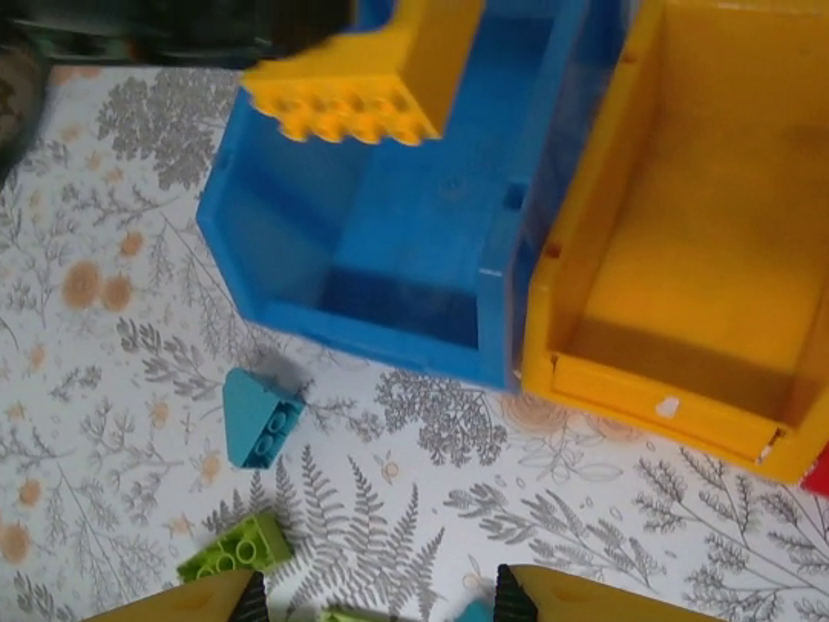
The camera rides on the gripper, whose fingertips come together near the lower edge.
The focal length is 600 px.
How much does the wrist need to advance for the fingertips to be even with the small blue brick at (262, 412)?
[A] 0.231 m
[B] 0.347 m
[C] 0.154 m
A
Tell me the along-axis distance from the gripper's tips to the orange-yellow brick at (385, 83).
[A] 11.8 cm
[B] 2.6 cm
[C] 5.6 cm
A
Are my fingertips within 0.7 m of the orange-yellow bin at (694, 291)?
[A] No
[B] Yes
B
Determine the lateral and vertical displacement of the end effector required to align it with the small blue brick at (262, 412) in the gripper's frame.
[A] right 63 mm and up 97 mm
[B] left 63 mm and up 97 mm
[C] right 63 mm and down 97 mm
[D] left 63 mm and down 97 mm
D
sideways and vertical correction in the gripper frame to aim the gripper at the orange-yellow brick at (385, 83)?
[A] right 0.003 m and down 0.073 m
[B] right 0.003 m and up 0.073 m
B
